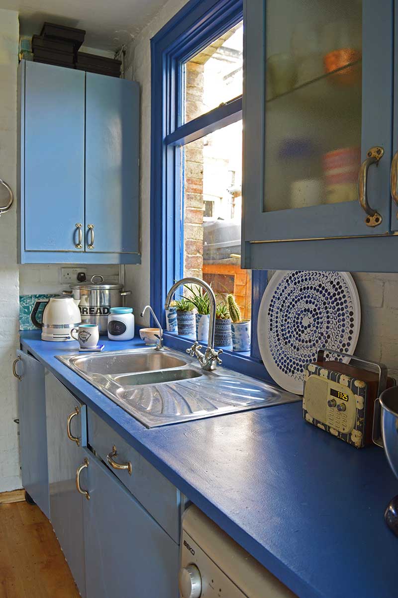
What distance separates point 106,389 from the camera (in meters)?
1.55

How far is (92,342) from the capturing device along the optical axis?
2.21 m

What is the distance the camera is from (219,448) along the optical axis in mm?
1082

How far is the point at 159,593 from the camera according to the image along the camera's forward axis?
1.07m

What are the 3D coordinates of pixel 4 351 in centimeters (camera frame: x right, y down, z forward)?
(-104, 28, 258)

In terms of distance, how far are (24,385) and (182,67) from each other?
180 cm

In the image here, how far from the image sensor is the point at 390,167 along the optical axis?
0.81 m

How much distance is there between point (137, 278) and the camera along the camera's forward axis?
279cm

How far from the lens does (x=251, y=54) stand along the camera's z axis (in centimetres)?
118

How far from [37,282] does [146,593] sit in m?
2.03

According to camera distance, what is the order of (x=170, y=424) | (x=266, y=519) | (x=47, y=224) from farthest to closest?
(x=47, y=224) → (x=170, y=424) → (x=266, y=519)

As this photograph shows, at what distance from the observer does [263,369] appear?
168 centimetres

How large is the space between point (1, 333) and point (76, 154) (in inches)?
40.2

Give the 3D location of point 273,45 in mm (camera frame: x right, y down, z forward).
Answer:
(175, -592, 1133)

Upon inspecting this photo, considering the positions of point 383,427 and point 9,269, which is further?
point 9,269

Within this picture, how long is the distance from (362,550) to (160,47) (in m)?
2.41

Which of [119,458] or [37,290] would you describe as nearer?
[119,458]

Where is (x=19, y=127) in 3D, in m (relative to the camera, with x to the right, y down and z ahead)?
(-0.91, -0.87, 2.46)

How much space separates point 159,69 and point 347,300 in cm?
173

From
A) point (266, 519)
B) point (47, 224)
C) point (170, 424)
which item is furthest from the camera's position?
point (47, 224)

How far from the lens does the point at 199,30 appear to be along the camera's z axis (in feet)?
7.13

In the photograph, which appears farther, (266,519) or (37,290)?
(37,290)

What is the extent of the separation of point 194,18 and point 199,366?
4.94 ft
